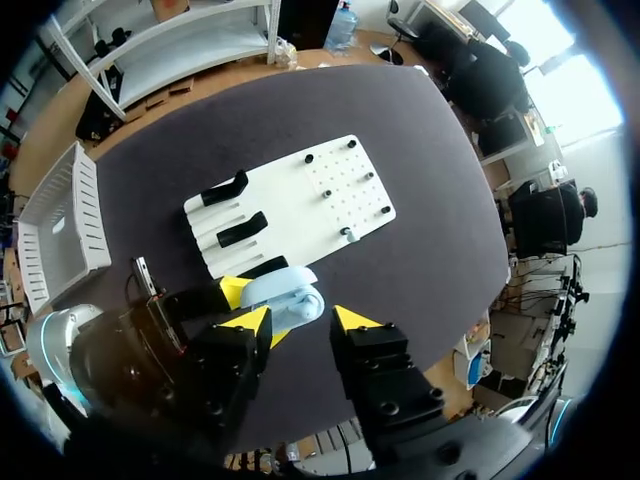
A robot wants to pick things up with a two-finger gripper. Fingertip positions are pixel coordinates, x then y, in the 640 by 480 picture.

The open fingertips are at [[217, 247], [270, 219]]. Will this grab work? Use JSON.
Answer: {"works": true}

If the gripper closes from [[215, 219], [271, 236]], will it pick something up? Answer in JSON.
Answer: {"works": false, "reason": "slips"}

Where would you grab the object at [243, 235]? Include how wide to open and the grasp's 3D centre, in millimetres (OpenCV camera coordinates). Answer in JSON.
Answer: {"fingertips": [[217, 250], [269, 214]], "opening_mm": 86, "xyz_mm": [-87, -1, 275]}

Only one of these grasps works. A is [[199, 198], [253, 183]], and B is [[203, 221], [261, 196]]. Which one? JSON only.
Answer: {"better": "A", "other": "misses"}

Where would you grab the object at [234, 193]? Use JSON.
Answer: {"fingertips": [[221, 181], [232, 206]]}

